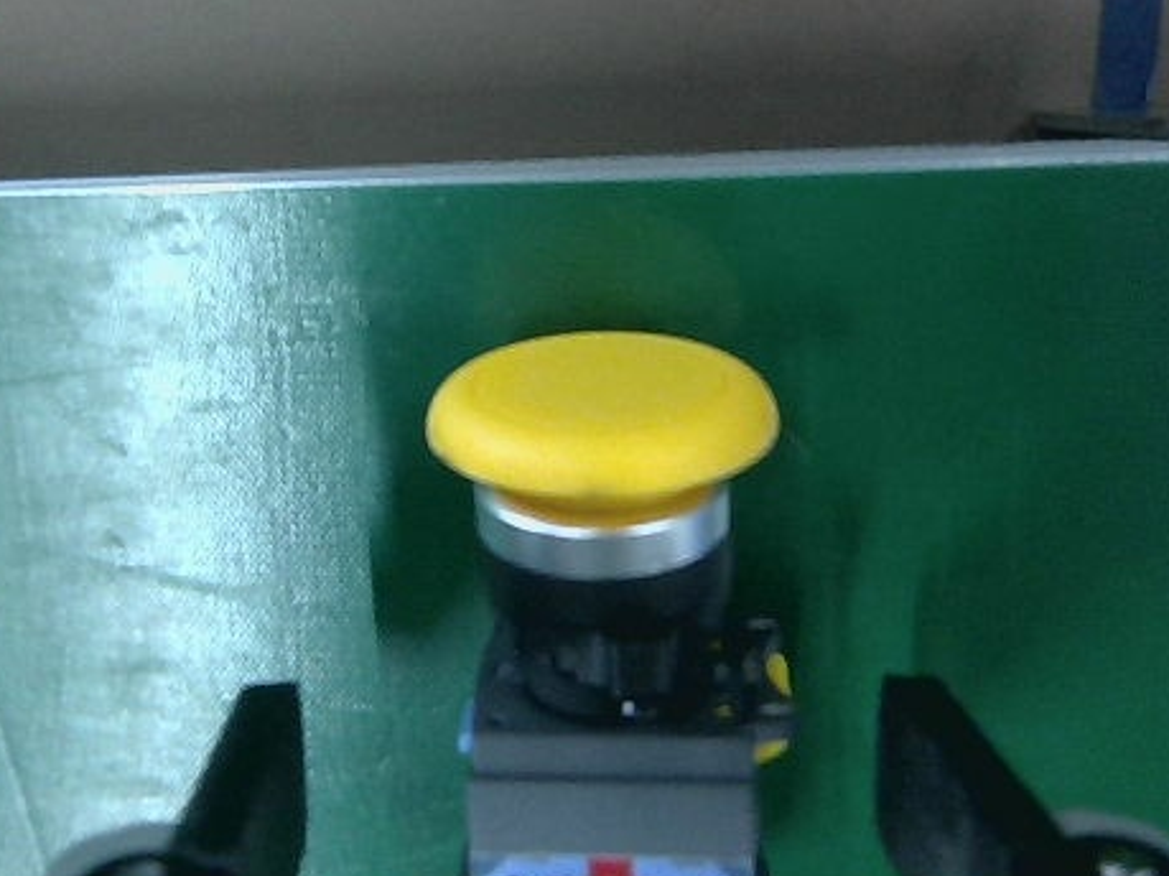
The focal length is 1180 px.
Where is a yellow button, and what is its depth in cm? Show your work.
Pixel: (599, 426)
Edges: (429, 427), (778, 427)
Apparent size = 778 − 429 = 349 px
True size ≈ 4.2 cm
Depth = focal length × true size / apparent size = 1180 × 4.2 / 349 = 14.2 cm
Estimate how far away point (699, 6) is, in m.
0.21
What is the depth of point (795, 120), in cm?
21.3
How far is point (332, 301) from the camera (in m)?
0.16
